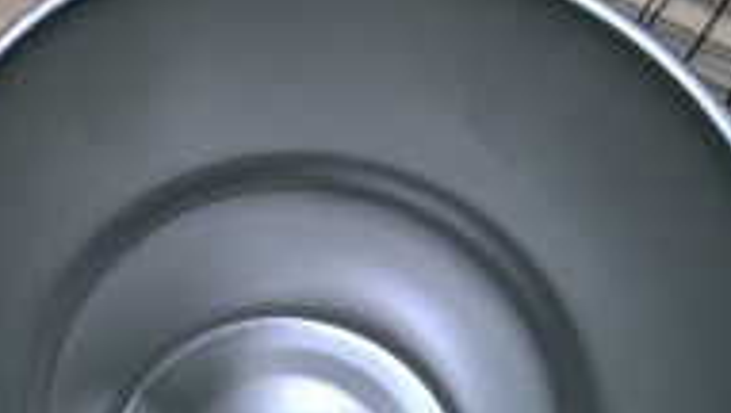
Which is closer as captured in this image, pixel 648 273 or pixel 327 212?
pixel 648 273

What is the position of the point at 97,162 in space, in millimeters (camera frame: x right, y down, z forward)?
(-27, -4, 80)

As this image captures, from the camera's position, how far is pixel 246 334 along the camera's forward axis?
0.365ft

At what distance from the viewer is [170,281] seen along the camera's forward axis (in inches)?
3.88

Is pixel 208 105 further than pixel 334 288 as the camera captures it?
No

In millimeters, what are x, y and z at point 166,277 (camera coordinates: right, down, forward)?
(-24, 8, 98)

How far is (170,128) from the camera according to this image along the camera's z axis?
0.09m

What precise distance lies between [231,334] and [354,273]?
0.063 feet

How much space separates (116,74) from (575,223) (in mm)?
46

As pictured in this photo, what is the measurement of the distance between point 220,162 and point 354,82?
0.057 ft

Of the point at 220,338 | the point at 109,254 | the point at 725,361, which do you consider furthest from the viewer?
the point at 220,338

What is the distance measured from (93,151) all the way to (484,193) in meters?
0.04

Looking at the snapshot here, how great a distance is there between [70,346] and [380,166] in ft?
0.13

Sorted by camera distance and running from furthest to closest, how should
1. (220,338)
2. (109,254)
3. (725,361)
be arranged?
(220,338) > (109,254) > (725,361)

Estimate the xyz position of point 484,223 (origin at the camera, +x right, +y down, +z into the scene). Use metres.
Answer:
(0.012, 0.002, 0.094)

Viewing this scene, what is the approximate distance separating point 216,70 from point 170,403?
0.05 metres

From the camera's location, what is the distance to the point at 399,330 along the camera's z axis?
0.11 meters

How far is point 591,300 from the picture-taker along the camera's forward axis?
0.09 metres

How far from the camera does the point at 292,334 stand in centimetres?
11.2

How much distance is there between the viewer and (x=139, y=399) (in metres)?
0.11

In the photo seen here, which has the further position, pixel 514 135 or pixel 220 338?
pixel 220 338

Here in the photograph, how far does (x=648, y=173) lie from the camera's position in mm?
75

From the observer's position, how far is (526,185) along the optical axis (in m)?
0.09
